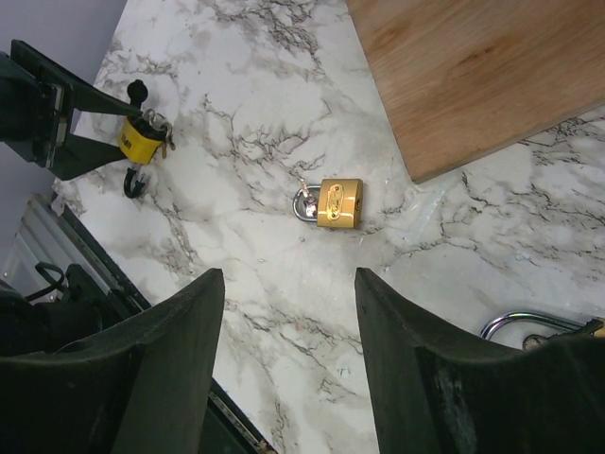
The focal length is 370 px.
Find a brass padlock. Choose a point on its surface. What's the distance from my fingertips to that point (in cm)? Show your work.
Where the fingertips would meet: pixel (289, 278), depth ~ 14.9 cm
Brass padlock: pixel (331, 203), depth ~ 27.2 cm
Forward = object depth - fingertip depth = 27.2 - 14.9 = 12.3 cm
Right of the fingertips ~ 2.5 cm
Down from the fingertips ~ -3.8 cm
Distance = sqrt(forward**2 + right**2 + down**2) = sqrt(12.3**2 + 2.5**2 + (-3.8)**2) = 13.1 cm
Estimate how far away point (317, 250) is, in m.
0.288
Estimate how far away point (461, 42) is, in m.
0.236
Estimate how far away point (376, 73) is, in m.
0.266
